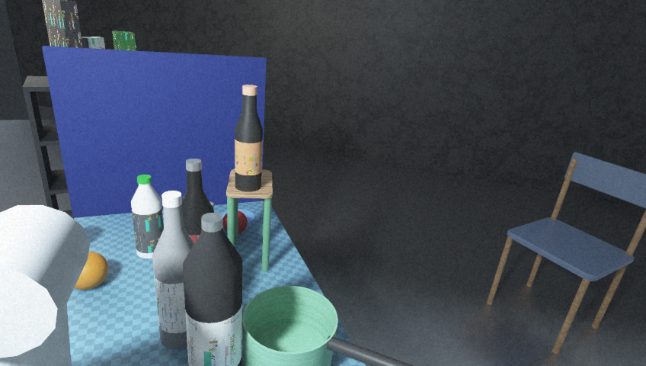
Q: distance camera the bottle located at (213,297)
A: 56.4 cm
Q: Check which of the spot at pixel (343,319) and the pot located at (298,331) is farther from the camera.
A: The spot at pixel (343,319)
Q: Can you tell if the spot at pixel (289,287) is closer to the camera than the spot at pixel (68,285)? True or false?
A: False
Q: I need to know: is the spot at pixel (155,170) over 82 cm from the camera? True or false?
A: True
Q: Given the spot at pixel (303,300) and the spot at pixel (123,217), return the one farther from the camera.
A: The spot at pixel (123,217)
